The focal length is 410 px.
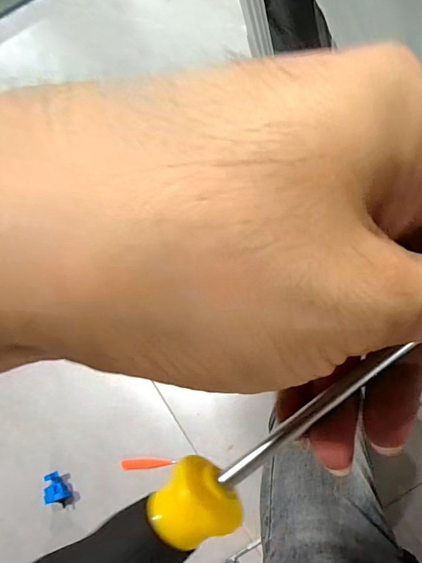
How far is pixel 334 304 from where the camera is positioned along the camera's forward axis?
64 mm

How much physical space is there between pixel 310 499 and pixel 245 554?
41.6 centimetres

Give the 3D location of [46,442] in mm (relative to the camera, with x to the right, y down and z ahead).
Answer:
(-358, 377, 978)

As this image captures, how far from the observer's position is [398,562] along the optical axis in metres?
0.409

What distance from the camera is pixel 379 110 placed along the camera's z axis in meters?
0.070

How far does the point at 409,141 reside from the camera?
2.92 inches

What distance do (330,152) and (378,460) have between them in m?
0.856

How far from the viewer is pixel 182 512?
102 mm

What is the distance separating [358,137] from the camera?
0.067m

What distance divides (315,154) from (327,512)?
0.489 meters

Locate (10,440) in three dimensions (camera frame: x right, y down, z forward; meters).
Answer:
(-0.423, 0.363, 0.964)

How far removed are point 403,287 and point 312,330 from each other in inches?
0.77

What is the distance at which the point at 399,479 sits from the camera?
712 millimetres

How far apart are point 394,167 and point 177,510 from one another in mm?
94

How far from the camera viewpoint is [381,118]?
0.070 meters

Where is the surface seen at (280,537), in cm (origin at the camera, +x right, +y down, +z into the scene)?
(8.4, 31.6, 44.5)

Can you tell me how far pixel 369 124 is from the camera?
68 mm
